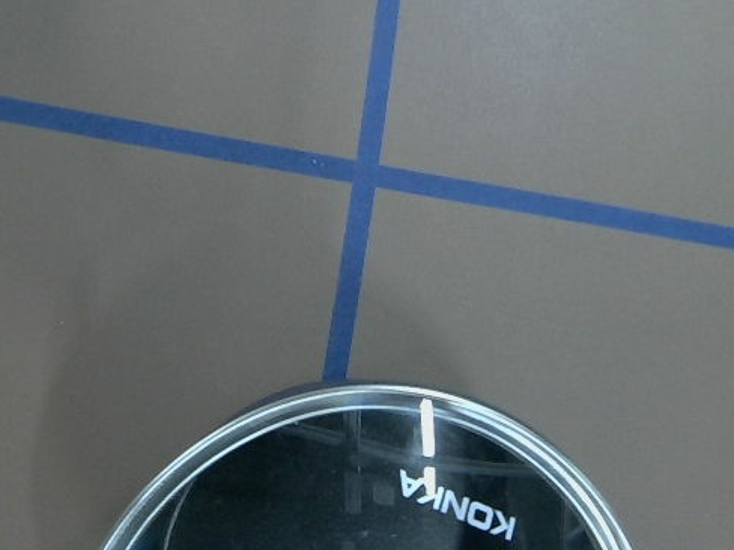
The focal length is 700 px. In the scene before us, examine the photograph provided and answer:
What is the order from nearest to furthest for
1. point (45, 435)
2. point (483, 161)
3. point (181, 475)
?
point (181, 475) → point (45, 435) → point (483, 161)

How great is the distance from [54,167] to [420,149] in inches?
5.94

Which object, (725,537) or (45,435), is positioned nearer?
(45,435)

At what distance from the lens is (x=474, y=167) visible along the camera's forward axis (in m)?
0.304

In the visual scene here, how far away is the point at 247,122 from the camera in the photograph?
29.1 centimetres

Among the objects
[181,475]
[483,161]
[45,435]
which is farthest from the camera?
[483,161]

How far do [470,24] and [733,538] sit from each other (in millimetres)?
255

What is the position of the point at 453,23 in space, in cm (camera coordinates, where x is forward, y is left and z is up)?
(30.6, -3.8, 11.0)

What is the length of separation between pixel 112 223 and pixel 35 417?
82 mm

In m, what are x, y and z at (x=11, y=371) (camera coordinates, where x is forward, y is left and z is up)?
(0.272, 0.140, -0.038)

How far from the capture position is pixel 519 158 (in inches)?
12.09

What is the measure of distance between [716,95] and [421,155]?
14.1 centimetres

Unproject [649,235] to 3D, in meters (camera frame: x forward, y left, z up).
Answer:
(0.313, -0.125, 0.018)

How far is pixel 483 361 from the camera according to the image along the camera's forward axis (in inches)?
11.80

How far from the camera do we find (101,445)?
275mm

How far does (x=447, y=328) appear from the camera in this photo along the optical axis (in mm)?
298

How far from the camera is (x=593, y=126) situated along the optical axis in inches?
12.31

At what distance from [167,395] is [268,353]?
1.72 inches

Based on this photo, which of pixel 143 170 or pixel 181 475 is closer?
pixel 181 475

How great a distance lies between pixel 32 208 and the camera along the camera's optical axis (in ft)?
0.909

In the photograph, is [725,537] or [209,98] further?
[725,537]

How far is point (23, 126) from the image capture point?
0.278 meters

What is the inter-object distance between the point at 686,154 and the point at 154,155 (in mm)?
234
